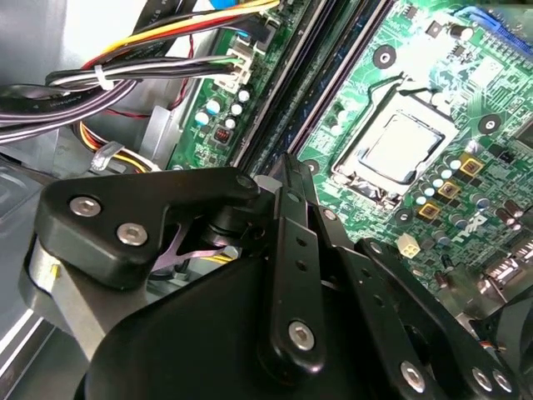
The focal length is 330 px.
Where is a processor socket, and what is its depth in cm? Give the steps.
Pixel: (402, 132)
Endpoints: (370, 199), (425, 89)
Size in the image = sqrt((425 - 370)^2 + (199 - 89)^2) = 123 px
Physical size ≈ 7.3 cm
Depth = focal length * physical size / size in the image = 330 * 7.3 / 123 = 19.6 cm
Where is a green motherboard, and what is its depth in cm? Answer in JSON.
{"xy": [419, 149], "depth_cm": 19.4}
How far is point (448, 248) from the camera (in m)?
0.238
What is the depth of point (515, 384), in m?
0.082
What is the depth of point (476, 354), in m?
0.085
